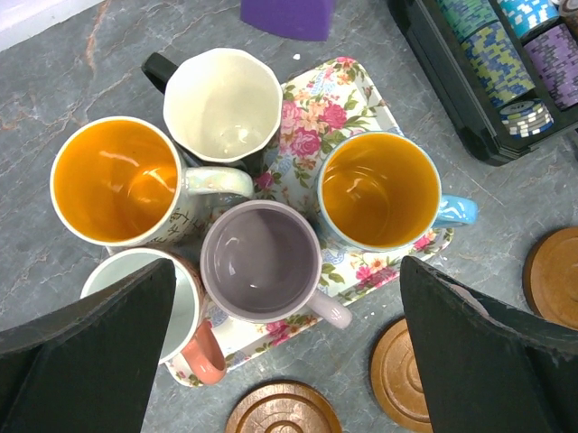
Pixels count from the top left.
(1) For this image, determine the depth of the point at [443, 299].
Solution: about 0.106 m
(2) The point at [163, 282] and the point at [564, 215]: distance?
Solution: about 0.412 m
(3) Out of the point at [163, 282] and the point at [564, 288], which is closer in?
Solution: the point at [163, 282]
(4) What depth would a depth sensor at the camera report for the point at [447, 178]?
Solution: about 0.391 m
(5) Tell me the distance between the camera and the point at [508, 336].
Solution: about 0.076 m
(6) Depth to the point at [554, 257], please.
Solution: about 0.375 m
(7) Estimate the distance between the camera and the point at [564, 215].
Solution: about 0.390 m
